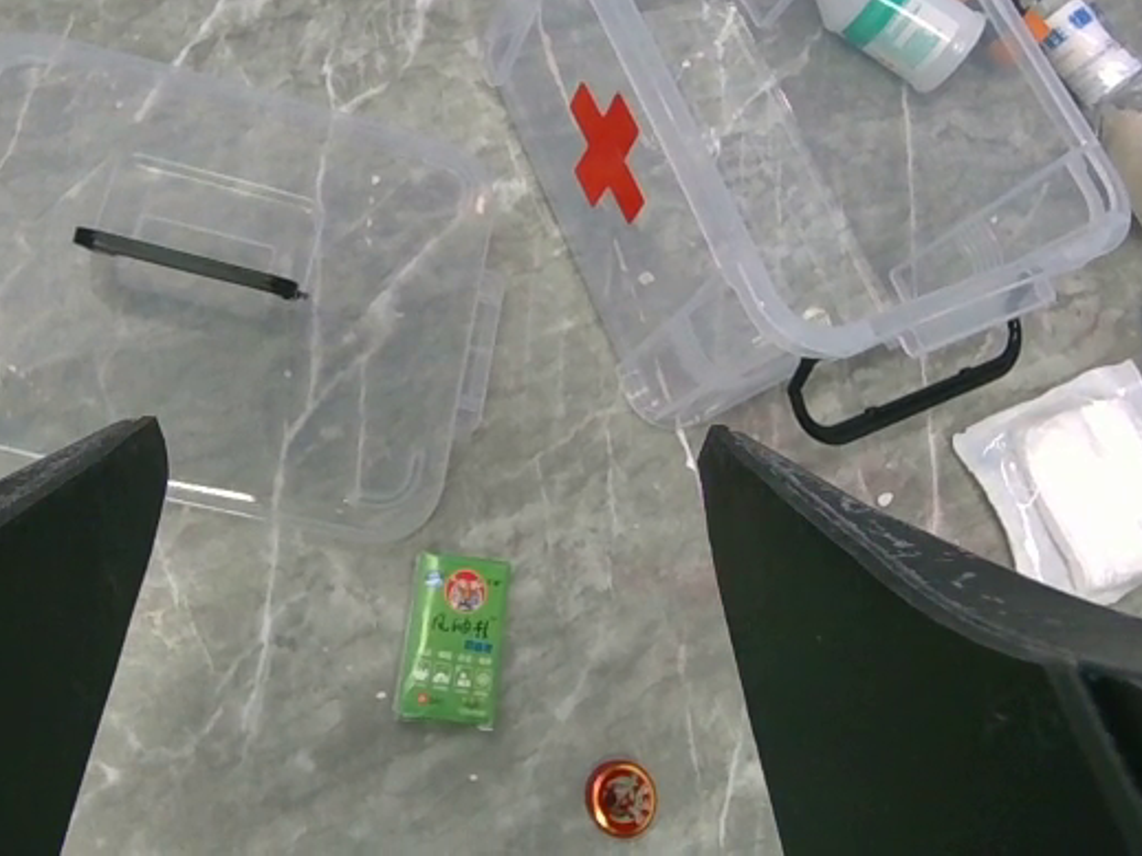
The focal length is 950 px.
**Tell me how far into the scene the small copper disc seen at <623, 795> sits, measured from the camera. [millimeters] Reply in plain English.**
It's about 347 mm away.

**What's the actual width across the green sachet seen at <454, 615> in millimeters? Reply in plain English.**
About 34 mm, judging by the image.

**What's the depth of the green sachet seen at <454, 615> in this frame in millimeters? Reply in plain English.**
Close to 341 mm.

